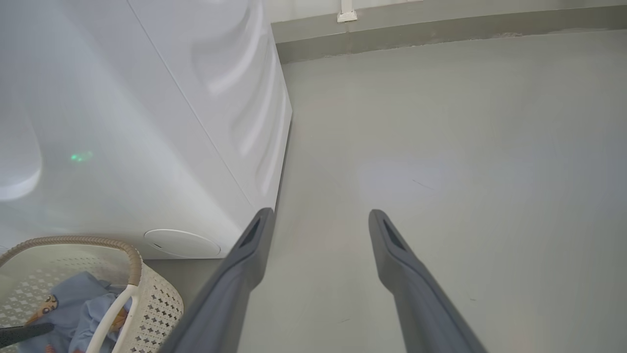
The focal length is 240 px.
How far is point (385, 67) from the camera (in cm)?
73.1
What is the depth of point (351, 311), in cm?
32.4
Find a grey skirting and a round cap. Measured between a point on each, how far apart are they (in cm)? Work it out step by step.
Grey skirting: pixel (440, 30), depth: about 74.1 cm
Round cap: pixel (180, 241), depth: about 34.3 cm
Gap in the image plane: about 80.7 cm
Depth gap = 74.1 - 34.3 = 39.8 cm
Total distance = sqrt(gap in the image plane^2 + depth gap^2) = sqrt(80.7^2 + 39.8^2) = 90.0 cm
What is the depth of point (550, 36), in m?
0.690
